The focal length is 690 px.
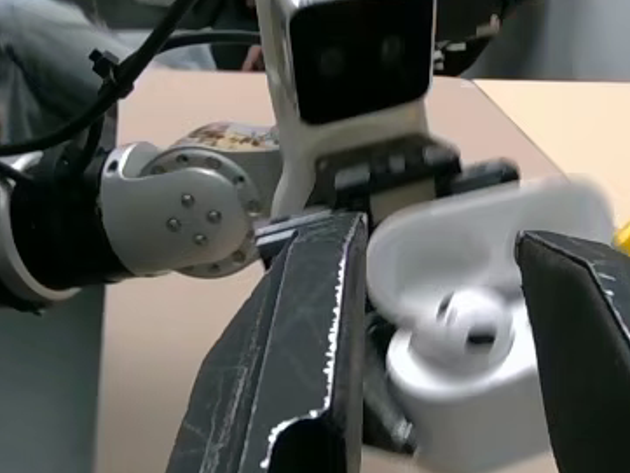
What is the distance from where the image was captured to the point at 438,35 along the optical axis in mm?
203

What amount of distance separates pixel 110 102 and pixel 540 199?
0.157 meters

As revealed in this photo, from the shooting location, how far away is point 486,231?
163 mm

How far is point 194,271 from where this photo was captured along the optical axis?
298 mm

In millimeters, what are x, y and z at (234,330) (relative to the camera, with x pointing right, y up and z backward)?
(-8, -9, -70)

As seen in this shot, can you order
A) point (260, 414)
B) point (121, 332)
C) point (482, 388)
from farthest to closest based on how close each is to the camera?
point (121, 332), point (482, 388), point (260, 414)

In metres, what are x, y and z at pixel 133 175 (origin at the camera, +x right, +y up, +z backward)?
(-0.070, 0.024, -0.277)

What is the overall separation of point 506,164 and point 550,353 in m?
0.134

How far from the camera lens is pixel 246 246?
0.931ft

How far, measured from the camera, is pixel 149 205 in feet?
0.896

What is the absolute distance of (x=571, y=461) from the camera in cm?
7.6

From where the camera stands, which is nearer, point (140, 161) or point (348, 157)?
point (348, 157)

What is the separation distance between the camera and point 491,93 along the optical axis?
2.525ft

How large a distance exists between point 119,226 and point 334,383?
23.2 cm

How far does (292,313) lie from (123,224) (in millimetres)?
222

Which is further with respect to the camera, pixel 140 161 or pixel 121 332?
pixel 121 332

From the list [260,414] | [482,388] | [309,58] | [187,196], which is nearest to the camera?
[260,414]

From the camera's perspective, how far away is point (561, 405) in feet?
0.260

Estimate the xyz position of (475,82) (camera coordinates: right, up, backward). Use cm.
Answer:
(18.9, 18.1, -79.2)

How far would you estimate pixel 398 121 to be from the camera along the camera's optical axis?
8.20 inches

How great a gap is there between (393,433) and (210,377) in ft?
0.285

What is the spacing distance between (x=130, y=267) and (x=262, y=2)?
0.474 ft

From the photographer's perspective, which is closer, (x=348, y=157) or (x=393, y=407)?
(x=393, y=407)
